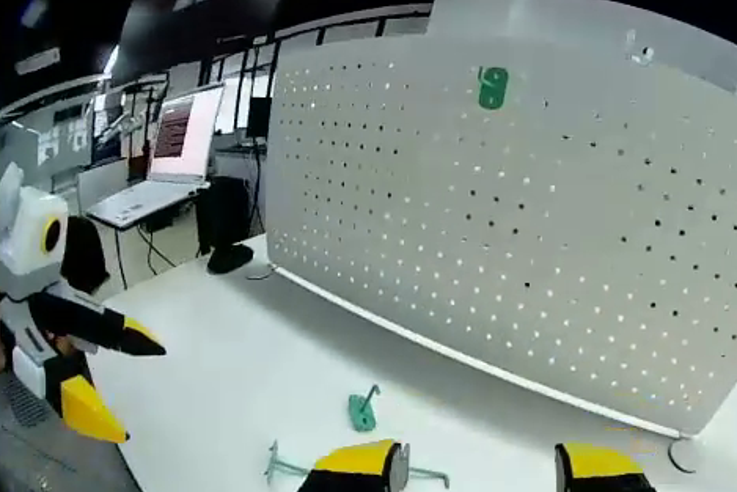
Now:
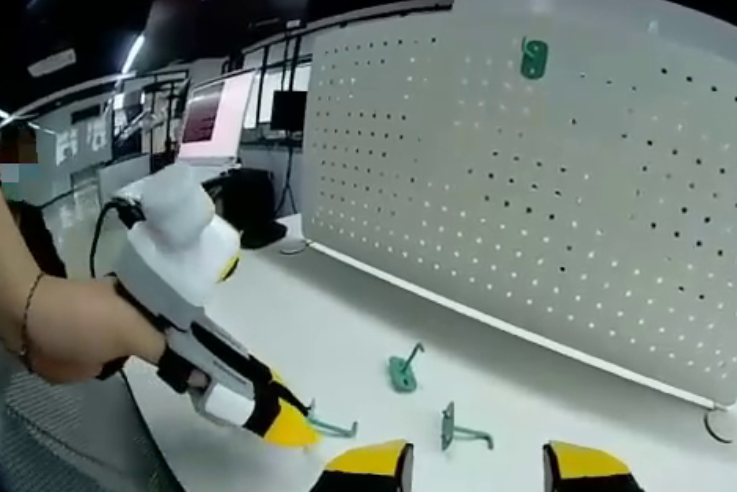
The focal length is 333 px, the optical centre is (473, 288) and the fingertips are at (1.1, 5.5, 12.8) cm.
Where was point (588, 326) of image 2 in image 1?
[548, 360]
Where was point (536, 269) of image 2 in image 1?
[494, 305]
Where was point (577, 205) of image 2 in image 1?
[535, 241]
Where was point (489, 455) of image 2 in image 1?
out of view
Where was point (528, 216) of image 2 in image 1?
[485, 252]
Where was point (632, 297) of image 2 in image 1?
[594, 333]
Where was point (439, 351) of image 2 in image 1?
[397, 390]
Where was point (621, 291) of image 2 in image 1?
[582, 328]
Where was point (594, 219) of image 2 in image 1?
[552, 256]
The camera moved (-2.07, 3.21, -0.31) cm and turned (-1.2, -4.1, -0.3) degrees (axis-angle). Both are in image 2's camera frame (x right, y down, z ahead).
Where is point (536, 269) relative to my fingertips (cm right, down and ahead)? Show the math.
Match in image 1: (494, 305)
Lens distortion: small
Without the rotation = (494, 305) rotated by (1.2, 4.1, 0.3) degrees = (518, 298)
Shift in y = 298 - 269 = 29 px
Pixels from centre = 298 - 288 = 10 px
Depth = (focal length * move down - pixels from centre * move ahead) / shift = (333 * 3.21 - 10 * (-0.31)) / 29 = (1068.93 - (-3.1)) / 29 = 1072.03 / 29 = 37.0 cm
Right of the camera = (x - centre x) * depth / focal length = (536 - 473) * 37.0 / 333 = 7.0 cm
Down from the camera = (y - centre y) * depth / focal length = (269 - 288) * 37.0 / 333 = -2.1 cm
From the fingertips = (right, down, depth) - fingertips = (7.0, -2.1, 37.0) - (1.1, 5.5, 12.8) = (5.9, -7.6, 24.2) cm
If I closed now, would that point be between the fingertips? no
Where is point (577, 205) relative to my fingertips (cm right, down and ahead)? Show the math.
Match in image 1: (535, 241)
Lens distortion: too large to triangulate
Depth by eye ≈ 31.9 cm
Right of the camera ≈ 10.5 cm
Down from the camera ≈ -8.5 cm
From the fingertips = (right, down, depth) - fingertips = (10.5, -8.5, 31.9) - (1.1, 5.5, 12.8) = (9.4, -14.0, 19.1) cm
If I closed now, would that point be between the fingertips? no
